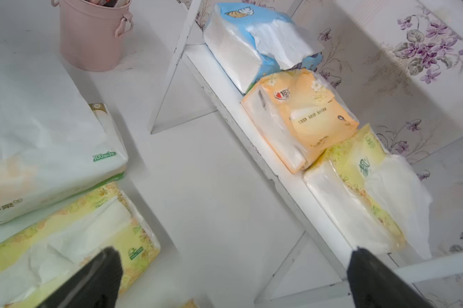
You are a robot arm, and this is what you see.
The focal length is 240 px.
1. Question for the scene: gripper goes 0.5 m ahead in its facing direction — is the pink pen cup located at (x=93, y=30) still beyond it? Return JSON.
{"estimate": false}
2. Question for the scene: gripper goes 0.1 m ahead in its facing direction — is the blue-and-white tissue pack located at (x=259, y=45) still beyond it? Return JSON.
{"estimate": true}
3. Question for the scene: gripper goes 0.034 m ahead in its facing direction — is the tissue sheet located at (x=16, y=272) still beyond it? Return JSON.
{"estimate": true}
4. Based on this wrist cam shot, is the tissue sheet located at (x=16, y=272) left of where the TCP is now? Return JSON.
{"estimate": true}
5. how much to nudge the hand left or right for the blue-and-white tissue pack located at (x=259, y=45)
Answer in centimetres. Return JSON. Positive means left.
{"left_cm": -3}
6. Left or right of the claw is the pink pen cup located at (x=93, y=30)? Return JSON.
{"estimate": "left"}
